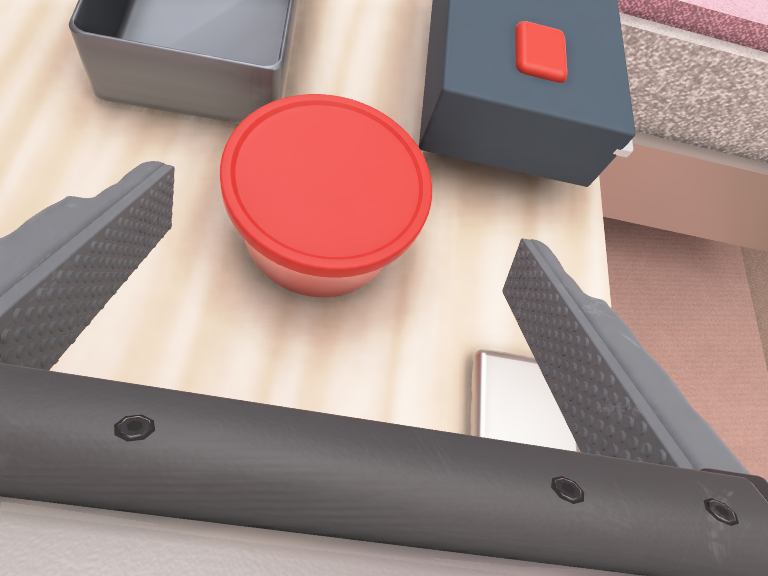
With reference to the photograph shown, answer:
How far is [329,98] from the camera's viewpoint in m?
0.289

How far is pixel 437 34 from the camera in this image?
332mm

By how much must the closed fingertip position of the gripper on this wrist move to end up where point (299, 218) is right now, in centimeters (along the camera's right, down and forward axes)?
(-2.6, -1.2, 5.0)

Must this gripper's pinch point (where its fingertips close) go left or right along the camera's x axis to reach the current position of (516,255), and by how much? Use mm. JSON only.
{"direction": "right", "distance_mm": 64}

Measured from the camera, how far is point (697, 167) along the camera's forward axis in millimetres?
1029

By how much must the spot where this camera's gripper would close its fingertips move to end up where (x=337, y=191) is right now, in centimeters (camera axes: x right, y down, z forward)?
(-1.0, -2.6, 6.1)

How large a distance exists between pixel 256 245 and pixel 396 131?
0.099 meters

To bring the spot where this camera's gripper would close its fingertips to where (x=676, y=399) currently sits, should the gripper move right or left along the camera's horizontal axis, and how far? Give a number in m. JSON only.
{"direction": "right", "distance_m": 0.081}

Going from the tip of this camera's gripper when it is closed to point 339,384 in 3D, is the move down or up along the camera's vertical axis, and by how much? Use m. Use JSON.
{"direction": "down", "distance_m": 0.071}

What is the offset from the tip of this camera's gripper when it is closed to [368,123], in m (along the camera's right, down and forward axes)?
(0.005, -0.066, 0.083)

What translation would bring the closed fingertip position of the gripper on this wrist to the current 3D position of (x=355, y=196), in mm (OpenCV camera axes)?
(-1, -24, 61)

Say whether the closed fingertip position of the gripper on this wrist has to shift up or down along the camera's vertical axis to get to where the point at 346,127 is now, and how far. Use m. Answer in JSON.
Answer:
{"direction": "up", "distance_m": 0.063}

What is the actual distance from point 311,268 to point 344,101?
0.101 m

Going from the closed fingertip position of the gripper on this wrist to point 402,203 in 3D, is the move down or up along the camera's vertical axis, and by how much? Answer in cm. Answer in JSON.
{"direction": "up", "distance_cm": 2.1}

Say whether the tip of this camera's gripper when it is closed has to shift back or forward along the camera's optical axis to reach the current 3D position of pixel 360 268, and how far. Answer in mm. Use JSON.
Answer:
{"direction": "forward", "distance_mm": 45}

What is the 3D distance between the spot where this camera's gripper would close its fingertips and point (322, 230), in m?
0.052

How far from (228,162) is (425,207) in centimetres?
9.7

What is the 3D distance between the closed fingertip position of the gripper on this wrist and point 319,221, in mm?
55

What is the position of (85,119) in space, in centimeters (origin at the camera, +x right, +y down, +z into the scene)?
(-17.3, -9.8, 31.8)

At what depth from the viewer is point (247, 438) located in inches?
2.82
